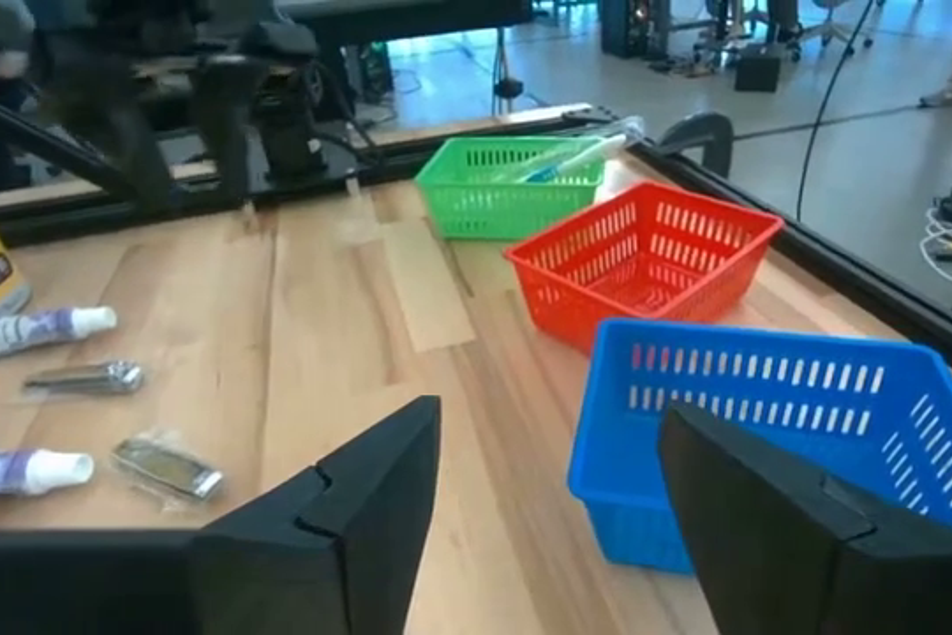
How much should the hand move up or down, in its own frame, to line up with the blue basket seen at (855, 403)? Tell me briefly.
It's 7.6 centimeters down.

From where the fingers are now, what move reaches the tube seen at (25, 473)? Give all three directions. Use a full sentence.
Measured from the fingertips in the gripper frame, the tube seen at (25, 473) lies 25.4 centimeters to the left, 11.7 centimeters down and 14.3 centimeters forward.

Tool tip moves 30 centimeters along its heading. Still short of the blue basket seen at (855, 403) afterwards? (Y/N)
N

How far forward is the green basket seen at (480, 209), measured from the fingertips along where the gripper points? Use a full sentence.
Looking down the gripper's axis, the fingertips are behind the green basket seen at (480, 209) by 38.1 centimeters.

